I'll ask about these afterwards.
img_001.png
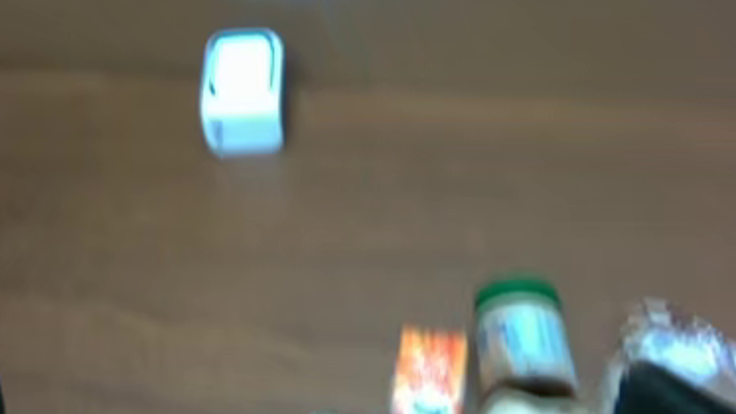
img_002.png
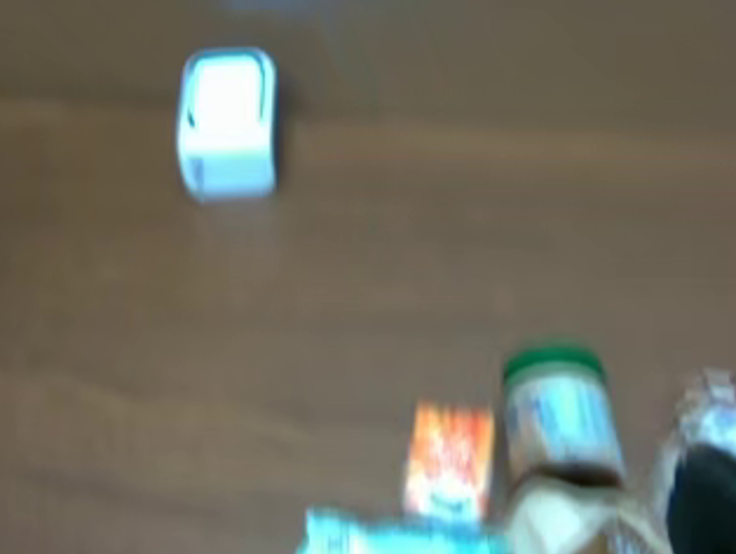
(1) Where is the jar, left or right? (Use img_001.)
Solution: Right
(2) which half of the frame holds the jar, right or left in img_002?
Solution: Right
